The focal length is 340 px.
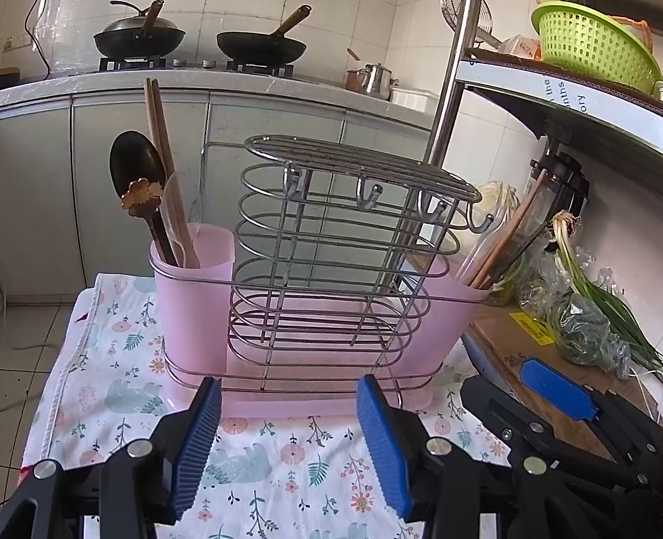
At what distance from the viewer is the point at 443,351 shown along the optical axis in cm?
29.8

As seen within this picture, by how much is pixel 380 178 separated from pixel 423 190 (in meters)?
0.028

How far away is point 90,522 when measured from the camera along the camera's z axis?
0.150 meters

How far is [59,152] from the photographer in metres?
0.669

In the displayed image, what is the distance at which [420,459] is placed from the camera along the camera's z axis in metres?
0.074

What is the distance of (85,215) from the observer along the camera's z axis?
0.793 meters

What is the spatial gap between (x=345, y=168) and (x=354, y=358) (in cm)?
21.2

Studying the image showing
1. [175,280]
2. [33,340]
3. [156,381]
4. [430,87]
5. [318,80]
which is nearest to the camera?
[175,280]

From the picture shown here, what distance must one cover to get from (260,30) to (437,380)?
1.436m

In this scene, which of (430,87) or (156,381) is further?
(430,87)

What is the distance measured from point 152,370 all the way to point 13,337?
37.44 inches

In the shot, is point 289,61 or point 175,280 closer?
point 175,280

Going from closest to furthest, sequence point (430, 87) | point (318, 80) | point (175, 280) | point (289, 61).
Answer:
point (175, 280), point (289, 61), point (430, 87), point (318, 80)

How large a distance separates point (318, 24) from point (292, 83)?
0.683m

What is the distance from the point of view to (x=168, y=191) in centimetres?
20.4

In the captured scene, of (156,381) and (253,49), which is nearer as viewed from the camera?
(156,381)

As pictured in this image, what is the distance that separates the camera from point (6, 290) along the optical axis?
771mm

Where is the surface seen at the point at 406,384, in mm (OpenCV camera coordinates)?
(77, 113, 319)

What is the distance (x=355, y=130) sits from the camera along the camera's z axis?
3.182 feet

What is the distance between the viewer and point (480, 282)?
0.279 m

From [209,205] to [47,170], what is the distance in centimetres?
51.7

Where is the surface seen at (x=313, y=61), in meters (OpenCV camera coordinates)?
(-0.053, -0.917, 1.282)

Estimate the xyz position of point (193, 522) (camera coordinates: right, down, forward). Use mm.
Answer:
(-100, 193, 188)
